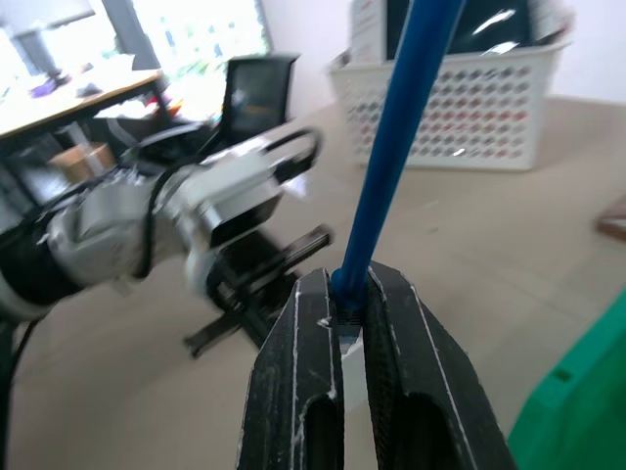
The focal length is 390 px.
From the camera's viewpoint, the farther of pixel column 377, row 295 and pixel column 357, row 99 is pixel column 357, row 99.
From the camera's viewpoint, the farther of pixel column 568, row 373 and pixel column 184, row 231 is pixel column 184, row 231.
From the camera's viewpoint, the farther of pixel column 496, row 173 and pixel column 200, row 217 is pixel column 496, row 173.
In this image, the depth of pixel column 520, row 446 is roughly 16.8 cm.
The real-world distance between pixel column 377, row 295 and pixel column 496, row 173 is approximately 42.3 cm.
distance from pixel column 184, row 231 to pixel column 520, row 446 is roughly 22.2 cm
